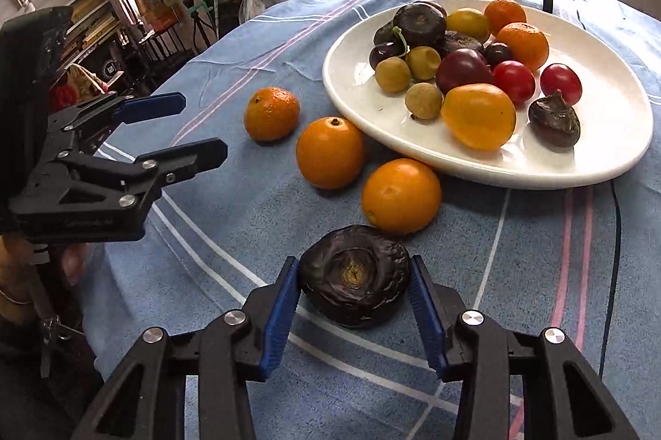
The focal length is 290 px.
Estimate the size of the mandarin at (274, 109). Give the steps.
True size ≈ 4.3 cm
Endpoints: (261, 144), (282, 88)
Size in the image = sqrt((282 - 261)^2 + (144 - 88)^2) = 60 px
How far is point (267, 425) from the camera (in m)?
0.086
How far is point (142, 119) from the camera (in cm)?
17.0
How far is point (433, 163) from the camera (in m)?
0.123
